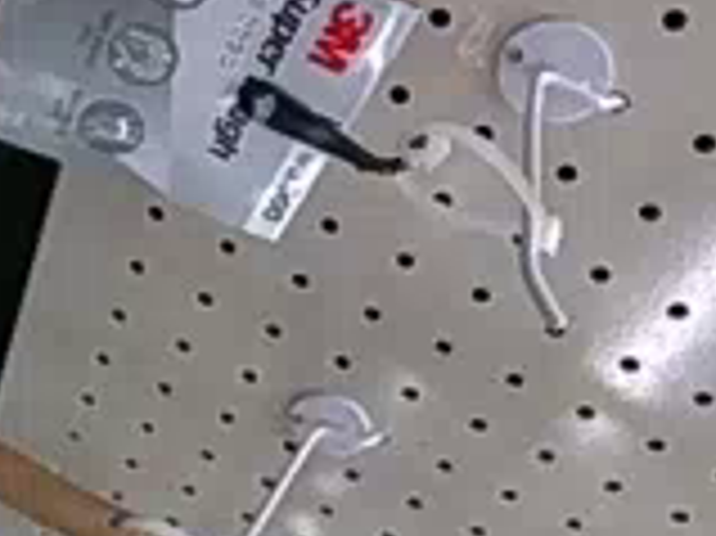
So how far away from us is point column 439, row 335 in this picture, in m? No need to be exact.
About 0.36 m from the camera.

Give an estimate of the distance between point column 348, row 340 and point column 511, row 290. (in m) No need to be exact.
Around 0.07 m.

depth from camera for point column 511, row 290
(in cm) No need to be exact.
About 34 cm.

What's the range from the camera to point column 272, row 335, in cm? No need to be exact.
Depth: 38 cm.

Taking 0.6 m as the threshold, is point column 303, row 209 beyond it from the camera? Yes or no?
No.

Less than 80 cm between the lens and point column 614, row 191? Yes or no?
Yes.

